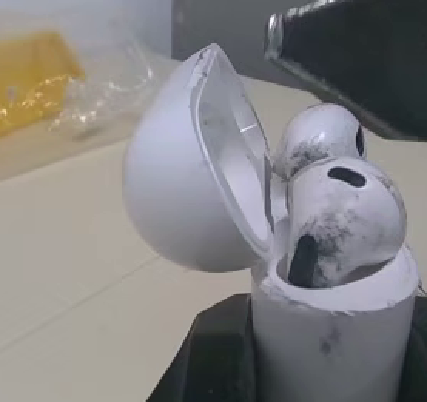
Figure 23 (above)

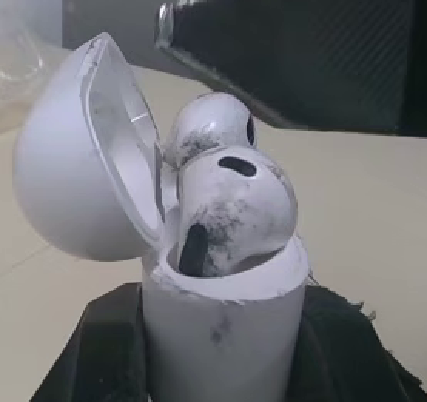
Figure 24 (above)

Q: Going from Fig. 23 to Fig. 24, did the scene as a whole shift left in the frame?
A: yes
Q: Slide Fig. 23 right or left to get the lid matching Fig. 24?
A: left
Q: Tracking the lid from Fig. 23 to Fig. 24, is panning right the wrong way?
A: yes
